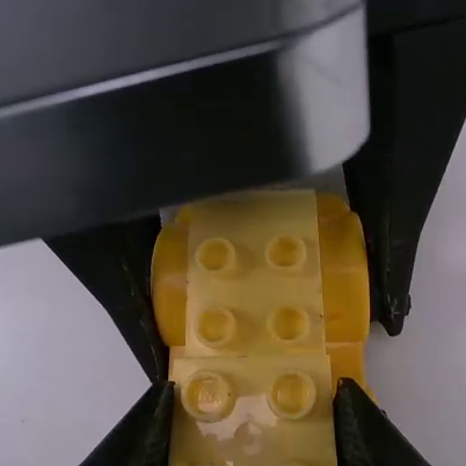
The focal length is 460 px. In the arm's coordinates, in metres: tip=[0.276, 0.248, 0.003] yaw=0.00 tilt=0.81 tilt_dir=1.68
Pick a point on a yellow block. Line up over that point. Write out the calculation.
Yellow block: at (253, 448)
Going straight down, the gripper lands at: (256, 406)
Gap right in the image ≈ 0.000 m
Gap up in the image ≈ -0.008 m
Image right, in the arm's axes = (cos(yaw), sin(yaw)) = (cos(0.00), sin(0.00)) = (1.000, 0.000)
Image up, in the arm's axes = (-sin(yaw), cos(yaw)) = (0.000, 1.000)
Move = gap right × image right + gap up × image up = 0.000 × (1.000, 0.000) + (-0.008) × (0.000, 1.000) = (0.000, -0.008) m
Target = tip + move = (0.276, 0.248) + (0.000, -0.008) = (0.276, 0.240) m
Length of the move = √(0.000² + (-0.008)²) = 0.008 m
Lined up before the move (within 0.02 m)? 0.008 < 0.02, so yes
